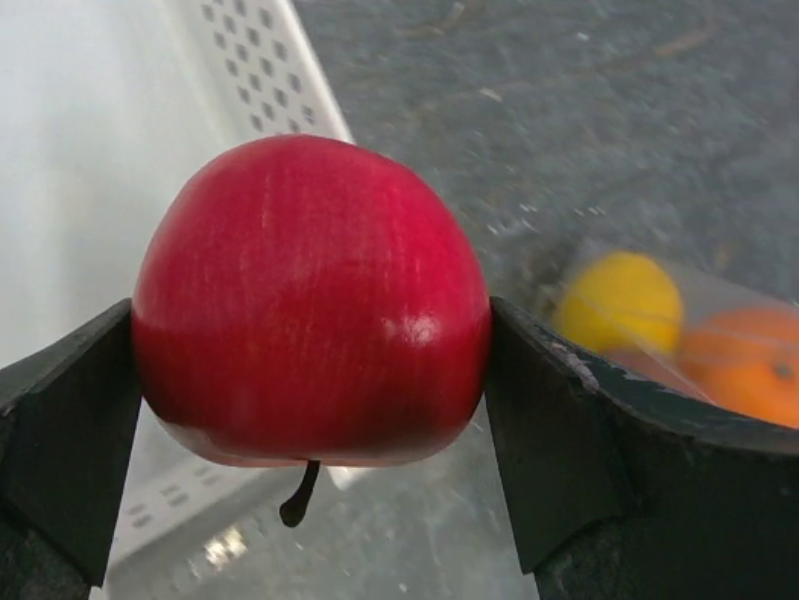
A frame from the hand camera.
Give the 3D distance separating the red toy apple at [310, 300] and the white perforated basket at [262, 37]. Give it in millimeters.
roughly 184 mm
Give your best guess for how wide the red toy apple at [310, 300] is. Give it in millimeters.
71 mm or so.
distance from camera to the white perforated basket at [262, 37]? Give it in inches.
Approximately 10.1 in.
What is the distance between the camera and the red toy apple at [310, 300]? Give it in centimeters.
Roughly 10.2 cm from the viewpoint.
